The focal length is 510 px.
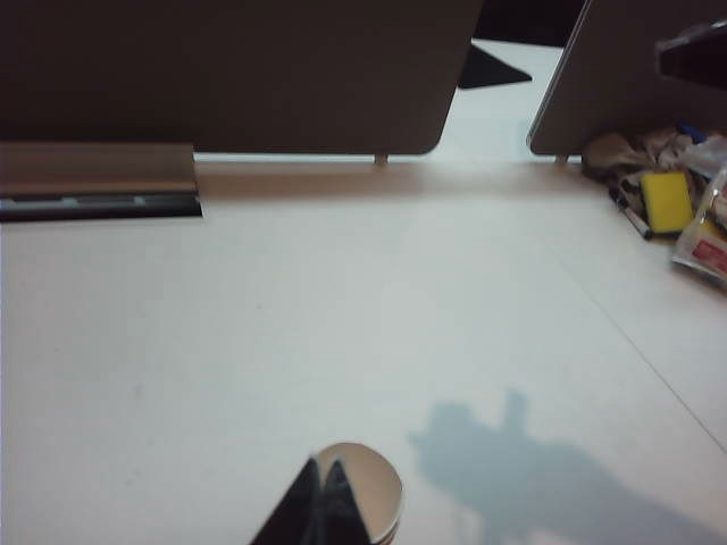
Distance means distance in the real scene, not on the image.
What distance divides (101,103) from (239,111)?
17.6 centimetres

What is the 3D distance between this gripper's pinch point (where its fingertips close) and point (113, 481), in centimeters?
41.7

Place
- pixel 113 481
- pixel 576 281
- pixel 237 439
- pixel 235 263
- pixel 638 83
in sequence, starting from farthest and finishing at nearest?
1. pixel 638 83
2. pixel 576 281
3. pixel 235 263
4. pixel 237 439
5. pixel 113 481

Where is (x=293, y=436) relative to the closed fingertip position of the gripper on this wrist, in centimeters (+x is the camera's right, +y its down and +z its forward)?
(-6.7, 11.7, 39.8)

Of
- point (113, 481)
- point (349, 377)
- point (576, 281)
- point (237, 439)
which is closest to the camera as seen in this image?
point (113, 481)

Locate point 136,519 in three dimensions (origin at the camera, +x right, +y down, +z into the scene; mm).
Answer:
(-188, 196, 413)

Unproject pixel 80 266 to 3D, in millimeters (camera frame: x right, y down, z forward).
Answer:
(-338, -9, 598)

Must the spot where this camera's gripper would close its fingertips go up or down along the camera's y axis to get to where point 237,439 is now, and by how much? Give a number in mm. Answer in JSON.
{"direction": "down", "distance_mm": 116}

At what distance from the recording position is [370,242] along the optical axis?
0.740 metres

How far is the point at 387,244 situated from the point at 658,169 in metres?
0.559

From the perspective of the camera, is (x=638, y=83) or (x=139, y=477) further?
(x=638, y=83)

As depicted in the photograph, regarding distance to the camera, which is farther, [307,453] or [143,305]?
[143,305]

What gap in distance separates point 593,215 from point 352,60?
0.505m

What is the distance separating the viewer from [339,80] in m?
0.765

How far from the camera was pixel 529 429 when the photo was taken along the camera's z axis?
0.552m

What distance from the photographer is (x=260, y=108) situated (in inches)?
29.76

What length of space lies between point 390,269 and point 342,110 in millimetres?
275

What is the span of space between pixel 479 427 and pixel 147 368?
0.345 m

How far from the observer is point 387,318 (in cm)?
63.4

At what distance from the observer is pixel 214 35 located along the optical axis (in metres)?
0.666

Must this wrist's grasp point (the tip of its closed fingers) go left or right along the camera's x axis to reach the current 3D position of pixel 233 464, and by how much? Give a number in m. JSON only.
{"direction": "left", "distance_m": 0.115}

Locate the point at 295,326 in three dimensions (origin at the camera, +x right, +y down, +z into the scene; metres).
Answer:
(-0.089, 0.061, 0.595)

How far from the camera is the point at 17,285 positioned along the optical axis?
0.561 metres

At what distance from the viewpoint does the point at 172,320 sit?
566 millimetres

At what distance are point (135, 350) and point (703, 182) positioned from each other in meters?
0.924

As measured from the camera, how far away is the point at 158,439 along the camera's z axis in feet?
1.526

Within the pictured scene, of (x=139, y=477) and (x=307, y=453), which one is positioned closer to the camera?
(x=139, y=477)
